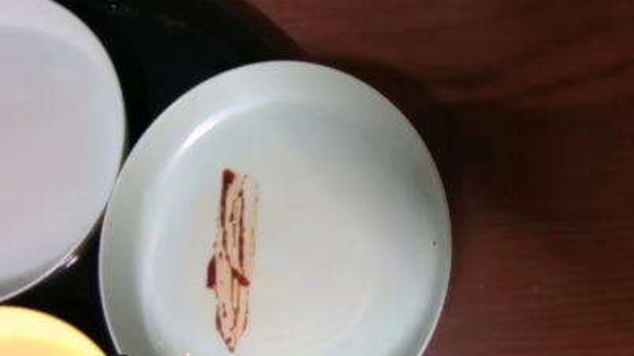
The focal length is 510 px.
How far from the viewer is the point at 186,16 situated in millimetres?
321

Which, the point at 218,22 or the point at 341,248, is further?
the point at 218,22

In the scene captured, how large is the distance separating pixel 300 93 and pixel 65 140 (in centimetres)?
14.5

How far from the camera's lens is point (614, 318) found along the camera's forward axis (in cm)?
24.3

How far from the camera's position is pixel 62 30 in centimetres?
32.4

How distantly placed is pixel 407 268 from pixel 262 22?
0.175 m

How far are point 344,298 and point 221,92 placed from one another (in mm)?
125

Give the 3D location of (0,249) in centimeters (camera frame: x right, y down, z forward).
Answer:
(-17.6, 4.1, 31.0)

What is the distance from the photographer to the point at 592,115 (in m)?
0.270

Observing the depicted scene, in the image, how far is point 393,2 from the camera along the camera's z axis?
1.010 ft

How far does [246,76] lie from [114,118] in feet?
0.276

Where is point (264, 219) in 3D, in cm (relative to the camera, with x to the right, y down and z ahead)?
(-2.6, 2.2, 27.2)

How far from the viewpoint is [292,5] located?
0.319 m

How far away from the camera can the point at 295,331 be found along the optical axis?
0.837ft

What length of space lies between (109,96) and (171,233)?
8.7 cm

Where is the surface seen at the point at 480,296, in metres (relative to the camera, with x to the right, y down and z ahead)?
(0.087, 0.063, 0.259)

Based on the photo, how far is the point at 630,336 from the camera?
0.240m

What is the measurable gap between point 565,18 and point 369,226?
0.168 metres

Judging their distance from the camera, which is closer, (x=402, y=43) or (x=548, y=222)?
(x=548, y=222)

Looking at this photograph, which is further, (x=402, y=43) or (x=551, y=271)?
(x=402, y=43)

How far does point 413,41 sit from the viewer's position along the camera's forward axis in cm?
30.0
